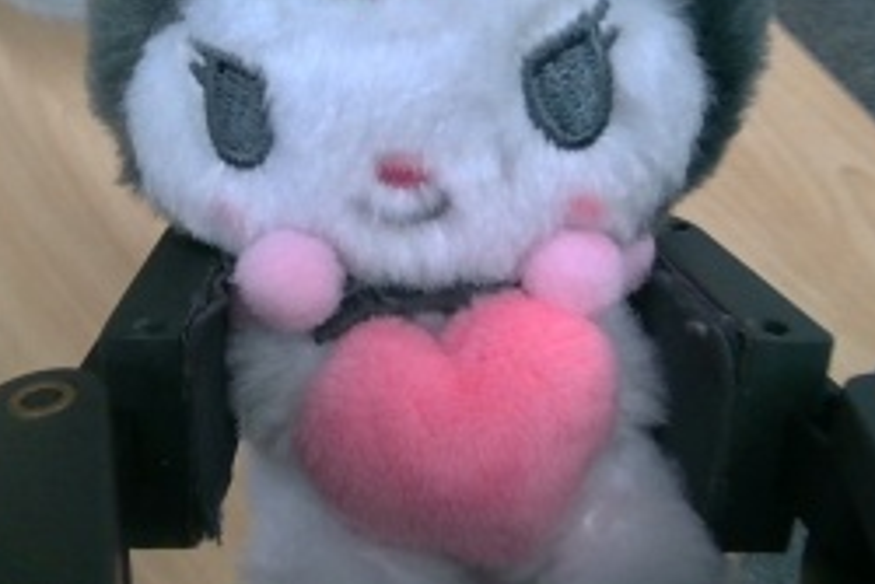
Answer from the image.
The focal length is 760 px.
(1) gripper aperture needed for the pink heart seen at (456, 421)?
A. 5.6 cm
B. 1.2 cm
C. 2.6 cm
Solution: C.
